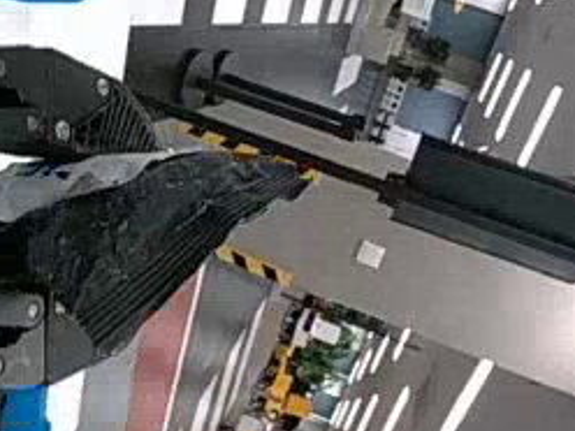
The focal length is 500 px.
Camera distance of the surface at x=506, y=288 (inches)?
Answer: Roughly 93.1 inches from the viewpoint.
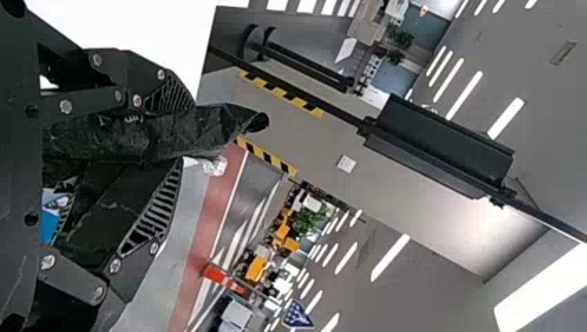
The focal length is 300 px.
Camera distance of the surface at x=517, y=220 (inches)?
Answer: Roughly 86.7 inches from the viewpoint.
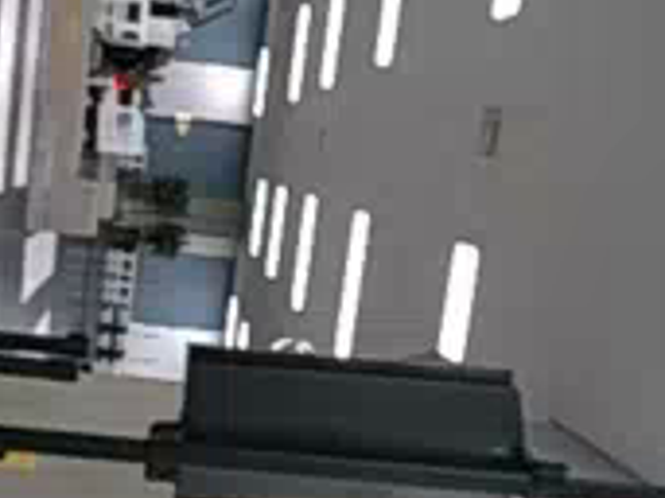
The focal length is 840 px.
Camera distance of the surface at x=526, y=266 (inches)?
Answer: Roughly 148.1 inches from the viewpoint.
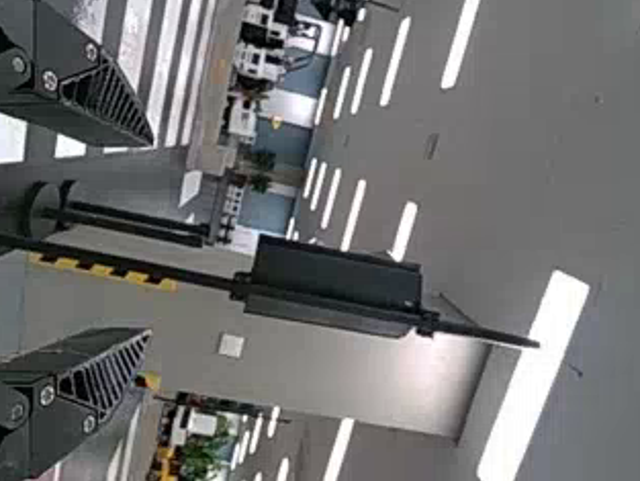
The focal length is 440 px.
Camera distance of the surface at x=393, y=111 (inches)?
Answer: Roughly 220.8 inches from the viewpoint.
